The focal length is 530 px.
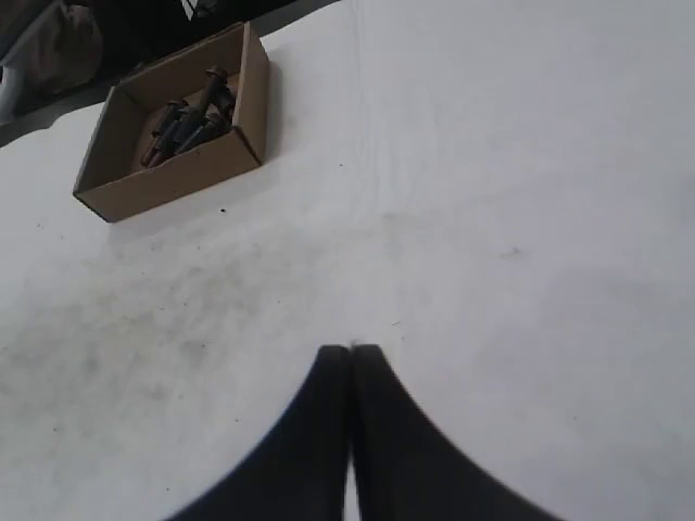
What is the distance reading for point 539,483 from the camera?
222 mm

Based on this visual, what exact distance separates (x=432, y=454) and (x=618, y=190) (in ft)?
0.842

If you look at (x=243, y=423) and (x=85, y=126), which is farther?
(x=85, y=126)

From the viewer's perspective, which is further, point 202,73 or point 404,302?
point 202,73

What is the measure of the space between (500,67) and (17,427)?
398 mm

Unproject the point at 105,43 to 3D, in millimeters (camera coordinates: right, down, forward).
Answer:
(-654, -522, 1451)

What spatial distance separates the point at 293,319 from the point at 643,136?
0.735 feet

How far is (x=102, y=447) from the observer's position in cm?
30.8

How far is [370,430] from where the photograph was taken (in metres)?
0.083

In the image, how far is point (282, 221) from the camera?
0.363 metres

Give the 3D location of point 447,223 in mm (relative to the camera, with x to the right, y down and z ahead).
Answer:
(59, -8, 314)

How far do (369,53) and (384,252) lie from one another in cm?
20.3

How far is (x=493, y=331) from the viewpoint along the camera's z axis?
266 millimetres

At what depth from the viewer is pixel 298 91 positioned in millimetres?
447

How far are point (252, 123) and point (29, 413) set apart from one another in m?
0.247

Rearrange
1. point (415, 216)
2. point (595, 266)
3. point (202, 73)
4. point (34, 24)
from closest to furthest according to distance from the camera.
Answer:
1. point (595, 266)
2. point (415, 216)
3. point (202, 73)
4. point (34, 24)

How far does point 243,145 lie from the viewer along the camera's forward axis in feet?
1.291

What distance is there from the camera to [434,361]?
0.268m

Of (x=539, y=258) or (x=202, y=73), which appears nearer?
(x=539, y=258)

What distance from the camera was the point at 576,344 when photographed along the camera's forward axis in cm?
24.9

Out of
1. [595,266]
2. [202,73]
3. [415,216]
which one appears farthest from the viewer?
[202,73]

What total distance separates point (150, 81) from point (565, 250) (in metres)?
0.418

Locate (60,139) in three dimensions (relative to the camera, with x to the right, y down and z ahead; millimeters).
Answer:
(-298, -101, 556)
